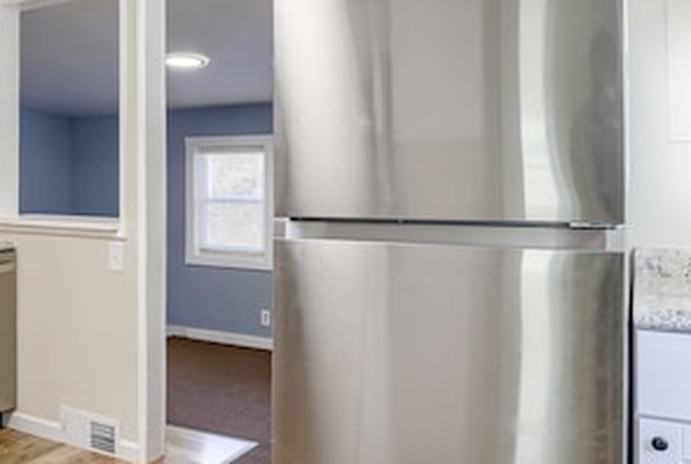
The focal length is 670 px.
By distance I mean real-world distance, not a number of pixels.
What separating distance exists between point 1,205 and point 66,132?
453 centimetres

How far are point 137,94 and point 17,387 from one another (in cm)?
154

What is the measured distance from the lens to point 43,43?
4129mm

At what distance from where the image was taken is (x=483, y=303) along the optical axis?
1.48m

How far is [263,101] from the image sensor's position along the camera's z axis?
246 inches

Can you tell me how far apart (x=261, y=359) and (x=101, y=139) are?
10.5 feet

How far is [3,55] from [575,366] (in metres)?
2.86

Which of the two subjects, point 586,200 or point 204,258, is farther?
point 204,258

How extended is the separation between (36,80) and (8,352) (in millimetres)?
3107

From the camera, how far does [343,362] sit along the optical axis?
1577 millimetres

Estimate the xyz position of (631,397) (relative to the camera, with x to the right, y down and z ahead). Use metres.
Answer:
(0.55, 0.33, 1.56)

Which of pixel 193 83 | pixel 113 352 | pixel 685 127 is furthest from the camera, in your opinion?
pixel 193 83

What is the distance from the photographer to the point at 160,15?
277 centimetres

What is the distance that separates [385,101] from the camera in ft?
5.09

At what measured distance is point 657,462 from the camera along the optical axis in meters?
1.52

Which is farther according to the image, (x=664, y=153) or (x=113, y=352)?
(x=113, y=352)

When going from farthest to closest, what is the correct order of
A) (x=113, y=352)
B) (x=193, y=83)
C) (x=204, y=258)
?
(x=204, y=258) → (x=193, y=83) → (x=113, y=352)

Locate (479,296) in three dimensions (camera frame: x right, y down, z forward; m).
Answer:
(0.25, 0.13, 1.48)

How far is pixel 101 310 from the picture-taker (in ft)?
9.31

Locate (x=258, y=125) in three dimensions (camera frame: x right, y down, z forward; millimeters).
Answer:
(-857, -1023, 6363)

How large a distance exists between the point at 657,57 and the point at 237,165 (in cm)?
485

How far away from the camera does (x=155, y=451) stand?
2.86 metres
